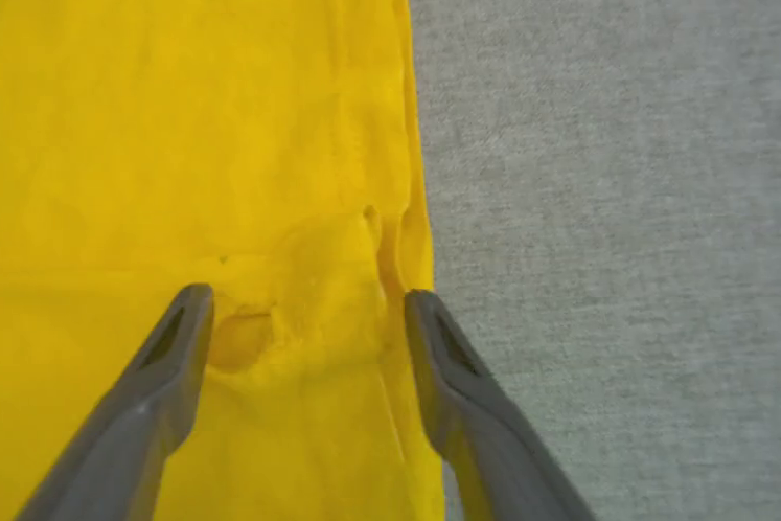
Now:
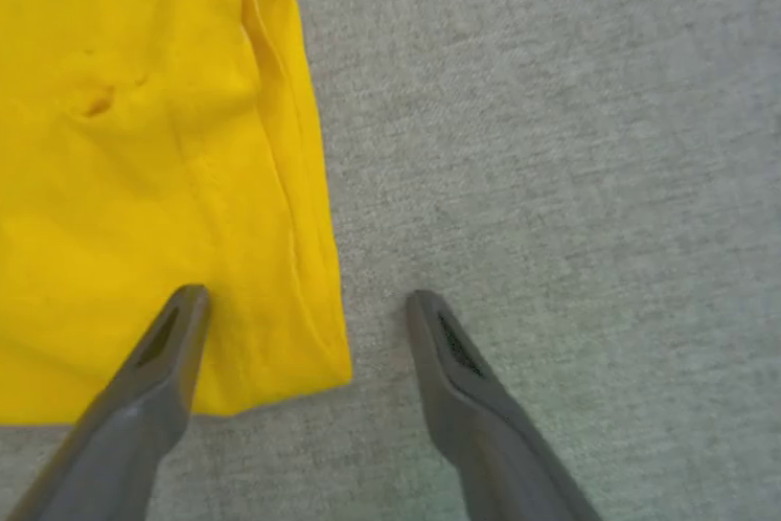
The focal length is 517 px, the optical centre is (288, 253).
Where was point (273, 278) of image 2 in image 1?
[372, 516]
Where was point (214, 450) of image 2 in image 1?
out of view
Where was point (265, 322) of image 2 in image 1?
out of view
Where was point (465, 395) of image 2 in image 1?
on the gripper
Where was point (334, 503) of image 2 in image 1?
out of view
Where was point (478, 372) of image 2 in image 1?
on the gripper
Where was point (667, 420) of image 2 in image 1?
out of view
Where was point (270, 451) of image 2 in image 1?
out of view
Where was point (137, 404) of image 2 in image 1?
on the gripper
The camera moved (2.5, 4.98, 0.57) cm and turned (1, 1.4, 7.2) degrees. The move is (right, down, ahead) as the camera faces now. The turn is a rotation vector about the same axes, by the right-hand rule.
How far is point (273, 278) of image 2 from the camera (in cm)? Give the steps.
Same point in image 1: (372, 516)
Lens distortion: small
Corrected for the turn = (372, 516) rotated by (-1, -1.4, -7.2) degrees = (393, 514)
Parallax in y = 514 - 278 = 236 px
Pixels from centre = 514 - 253 = 261 px
Depth = (focal length × move down - pixels from centre × move ahead) / parallax = (517 × 4.98 - 261 × 0.57) / 236 = (2574.66 - 148.77) / 236 = 2425.89 / 236 = 10.3 cm
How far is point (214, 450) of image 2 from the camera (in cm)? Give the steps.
Same point in image 1: out of view, so can't triangulate
Depth ≈ 10.0 cm
